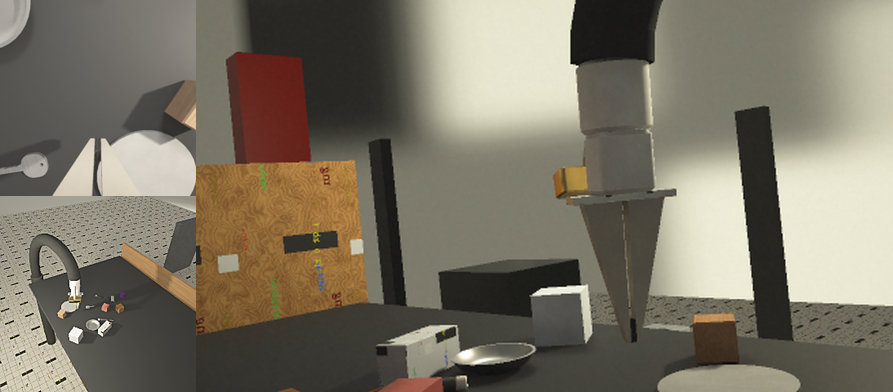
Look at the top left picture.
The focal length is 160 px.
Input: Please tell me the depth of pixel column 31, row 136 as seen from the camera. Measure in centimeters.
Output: It's about 16.1 cm away.
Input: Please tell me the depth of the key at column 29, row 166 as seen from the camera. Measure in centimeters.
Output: It's about 16.3 cm away.
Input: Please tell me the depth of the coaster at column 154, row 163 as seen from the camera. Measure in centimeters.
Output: It's about 16.0 cm away.
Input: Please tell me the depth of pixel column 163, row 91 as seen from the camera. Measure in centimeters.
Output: It's about 15.1 cm away.
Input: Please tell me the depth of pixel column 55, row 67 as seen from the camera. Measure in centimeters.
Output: It's about 14.8 cm away.
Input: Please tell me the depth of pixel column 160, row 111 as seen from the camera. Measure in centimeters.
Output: It's about 15.4 cm away.
